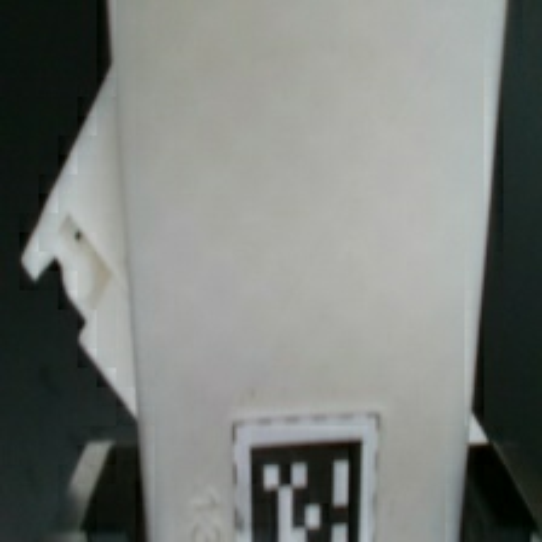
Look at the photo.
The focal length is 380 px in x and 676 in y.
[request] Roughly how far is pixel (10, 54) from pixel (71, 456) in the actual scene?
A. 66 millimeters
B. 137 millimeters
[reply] B.
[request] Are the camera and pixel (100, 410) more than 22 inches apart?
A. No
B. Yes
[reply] A.
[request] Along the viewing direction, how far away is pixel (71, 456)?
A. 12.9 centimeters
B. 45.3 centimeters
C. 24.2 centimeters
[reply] C.
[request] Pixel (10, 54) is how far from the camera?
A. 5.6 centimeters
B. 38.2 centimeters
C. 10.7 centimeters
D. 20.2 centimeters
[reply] D.
